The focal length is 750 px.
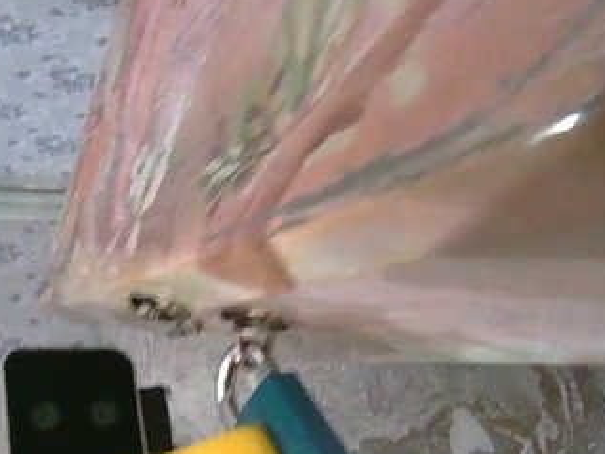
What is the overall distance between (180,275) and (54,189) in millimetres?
798

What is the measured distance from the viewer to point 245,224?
96 millimetres

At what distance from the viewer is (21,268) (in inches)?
32.82

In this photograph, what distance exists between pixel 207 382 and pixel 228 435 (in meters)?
0.335

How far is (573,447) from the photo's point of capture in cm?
20.6

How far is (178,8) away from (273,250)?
0.312ft

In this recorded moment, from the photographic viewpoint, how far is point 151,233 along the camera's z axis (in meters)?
0.136

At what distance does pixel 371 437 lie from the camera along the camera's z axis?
296mm

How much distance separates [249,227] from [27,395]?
0.457ft

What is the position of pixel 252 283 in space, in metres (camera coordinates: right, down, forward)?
(-0.008, 0.009, 0.112)

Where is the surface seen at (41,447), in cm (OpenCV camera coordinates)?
(-7.4, 6.2, 20.1)

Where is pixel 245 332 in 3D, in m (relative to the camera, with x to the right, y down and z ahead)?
(-0.012, 0.022, 0.151)

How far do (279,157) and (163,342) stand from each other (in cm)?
48.7

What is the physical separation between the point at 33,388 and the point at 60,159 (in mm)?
673

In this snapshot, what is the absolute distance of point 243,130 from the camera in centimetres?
10.6

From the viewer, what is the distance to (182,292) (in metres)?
0.133

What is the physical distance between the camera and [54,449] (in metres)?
0.203

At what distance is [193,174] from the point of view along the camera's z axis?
12.2 cm
